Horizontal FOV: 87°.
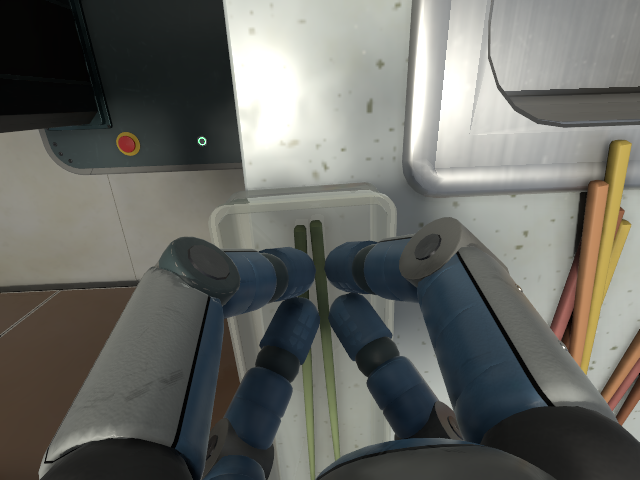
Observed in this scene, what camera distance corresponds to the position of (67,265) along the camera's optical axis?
42.13 inches

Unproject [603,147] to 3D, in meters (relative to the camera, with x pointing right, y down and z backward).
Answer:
(0.157, -0.051, -0.186)

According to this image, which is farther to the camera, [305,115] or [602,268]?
[602,268]

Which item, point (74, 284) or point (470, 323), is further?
point (74, 284)

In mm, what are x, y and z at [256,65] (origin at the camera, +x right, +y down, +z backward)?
(-32, -87, -166)

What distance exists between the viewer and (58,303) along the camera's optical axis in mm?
945

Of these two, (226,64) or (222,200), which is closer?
(226,64)

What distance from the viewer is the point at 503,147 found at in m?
0.184

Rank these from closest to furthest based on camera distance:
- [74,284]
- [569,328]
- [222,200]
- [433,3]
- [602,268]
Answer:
[433,3] → [602,268] → [569,328] → [222,200] → [74,284]

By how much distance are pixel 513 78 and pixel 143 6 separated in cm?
63.8

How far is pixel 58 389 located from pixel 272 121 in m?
0.769

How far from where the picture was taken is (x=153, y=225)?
1030 millimetres

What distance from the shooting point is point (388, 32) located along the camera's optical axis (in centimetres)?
16.3

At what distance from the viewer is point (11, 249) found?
1.042m

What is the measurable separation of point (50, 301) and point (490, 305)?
121.2 centimetres

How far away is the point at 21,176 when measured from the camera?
37.75 inches

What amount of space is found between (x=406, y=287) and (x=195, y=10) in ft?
2.368

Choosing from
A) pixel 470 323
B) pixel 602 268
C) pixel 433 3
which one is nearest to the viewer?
pixel 470 323

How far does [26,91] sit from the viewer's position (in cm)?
48.9

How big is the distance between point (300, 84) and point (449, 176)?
0.095 m

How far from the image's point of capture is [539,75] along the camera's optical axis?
0.347m

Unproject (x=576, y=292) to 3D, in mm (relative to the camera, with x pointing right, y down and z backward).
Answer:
(164, 34, -214)

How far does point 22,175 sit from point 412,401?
4.073 feet
